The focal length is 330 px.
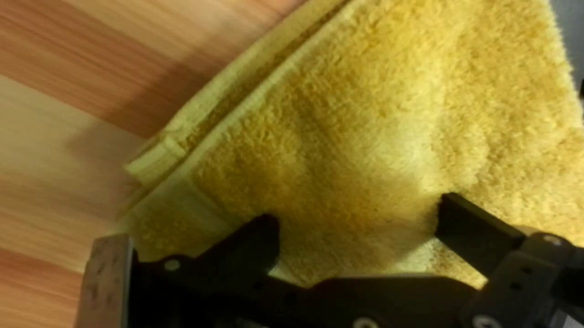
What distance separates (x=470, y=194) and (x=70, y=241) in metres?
0.168

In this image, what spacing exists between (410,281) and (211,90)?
0.293ft

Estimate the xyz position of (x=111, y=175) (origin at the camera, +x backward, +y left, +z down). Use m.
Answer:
(-0.127, 0.068, 0.004)

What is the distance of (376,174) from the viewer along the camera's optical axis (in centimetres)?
13.4

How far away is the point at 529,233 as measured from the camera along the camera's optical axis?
0.388 feet

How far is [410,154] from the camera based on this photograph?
136 mm

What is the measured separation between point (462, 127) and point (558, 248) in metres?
0.055

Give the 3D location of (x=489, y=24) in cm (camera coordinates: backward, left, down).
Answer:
(-12.9, -7.6, -5.4)

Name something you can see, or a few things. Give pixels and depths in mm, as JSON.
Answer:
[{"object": "cloth", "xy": [374, 127], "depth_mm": 129}, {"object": "counter", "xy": [69, 123], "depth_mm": 118}]

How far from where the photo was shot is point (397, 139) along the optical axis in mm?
132

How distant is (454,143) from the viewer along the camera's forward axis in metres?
0.141

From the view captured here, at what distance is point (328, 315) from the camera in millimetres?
72

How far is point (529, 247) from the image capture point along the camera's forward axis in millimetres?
105

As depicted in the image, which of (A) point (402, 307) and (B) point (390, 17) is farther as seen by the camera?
(B) point (390, 17)

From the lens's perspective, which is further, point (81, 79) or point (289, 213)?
point (289, 213)

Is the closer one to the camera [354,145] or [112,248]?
[112,248]

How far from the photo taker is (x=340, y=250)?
0.146 metres

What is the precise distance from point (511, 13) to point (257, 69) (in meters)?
0.100
